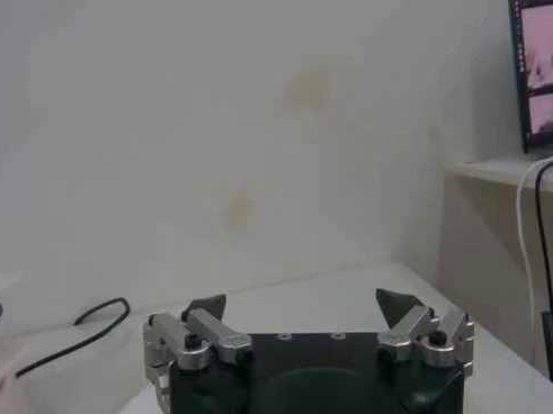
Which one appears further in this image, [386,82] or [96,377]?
[386,82]

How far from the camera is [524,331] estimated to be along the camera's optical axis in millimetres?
721

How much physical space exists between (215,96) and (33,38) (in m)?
0.286

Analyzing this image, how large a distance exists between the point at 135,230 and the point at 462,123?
60.0cm

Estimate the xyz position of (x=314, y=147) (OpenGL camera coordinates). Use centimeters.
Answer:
(6.6, 10.1, -63.5)

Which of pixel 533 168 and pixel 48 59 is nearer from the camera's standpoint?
pixel 533 168

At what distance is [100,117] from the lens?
0.602 m

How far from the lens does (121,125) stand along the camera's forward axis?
0.606 metres

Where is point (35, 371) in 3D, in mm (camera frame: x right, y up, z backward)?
(-339, -232, -521)

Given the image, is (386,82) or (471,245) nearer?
(386,82)

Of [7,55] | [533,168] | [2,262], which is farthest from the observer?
[2,262]

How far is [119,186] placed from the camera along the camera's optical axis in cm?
62.3

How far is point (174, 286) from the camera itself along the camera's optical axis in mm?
657

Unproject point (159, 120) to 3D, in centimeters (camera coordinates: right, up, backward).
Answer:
(-19.0, 13.9, -60.8)

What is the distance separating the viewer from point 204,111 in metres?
0.611

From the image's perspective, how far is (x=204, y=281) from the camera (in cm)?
66.0

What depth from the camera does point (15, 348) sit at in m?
0.309

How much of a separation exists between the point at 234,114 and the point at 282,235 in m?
0.222

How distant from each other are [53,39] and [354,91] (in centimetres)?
48.0

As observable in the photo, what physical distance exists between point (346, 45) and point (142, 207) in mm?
433

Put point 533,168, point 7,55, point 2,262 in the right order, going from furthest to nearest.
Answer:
point 2,262
point 7,55
point 533,168

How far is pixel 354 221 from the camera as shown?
26.13 inches

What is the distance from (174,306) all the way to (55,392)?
216 millimetres
